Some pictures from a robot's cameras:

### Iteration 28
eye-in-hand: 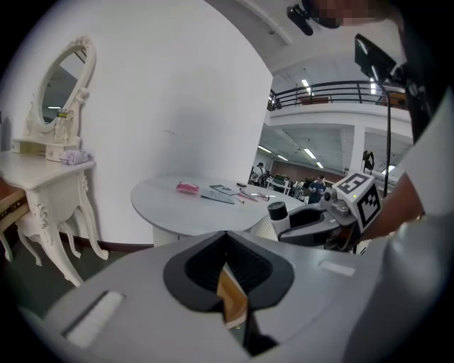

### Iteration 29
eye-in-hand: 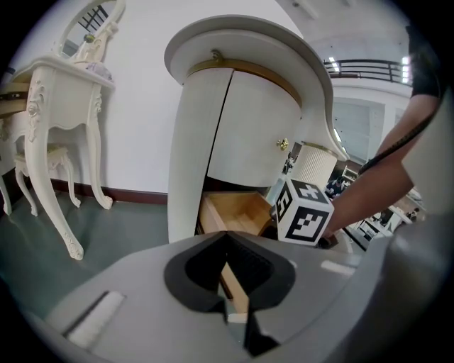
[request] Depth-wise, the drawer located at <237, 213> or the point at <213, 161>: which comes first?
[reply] The point at <213, 161>.
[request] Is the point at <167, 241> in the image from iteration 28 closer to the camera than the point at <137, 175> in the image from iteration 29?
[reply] Yes.
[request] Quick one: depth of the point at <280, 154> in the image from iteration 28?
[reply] Approx. 507.9 cm.
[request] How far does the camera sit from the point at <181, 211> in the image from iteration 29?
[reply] Approx. 29.4 cm.
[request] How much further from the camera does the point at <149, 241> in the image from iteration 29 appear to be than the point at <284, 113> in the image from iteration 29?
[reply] Approx. 28.9 cm.
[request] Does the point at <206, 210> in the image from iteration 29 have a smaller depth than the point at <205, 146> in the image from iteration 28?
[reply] Yes.
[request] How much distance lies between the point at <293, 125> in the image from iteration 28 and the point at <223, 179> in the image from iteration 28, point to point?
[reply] Approx. 280.9 cm.
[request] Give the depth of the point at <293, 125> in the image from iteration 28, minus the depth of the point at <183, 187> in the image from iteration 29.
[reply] 217.3 cm.
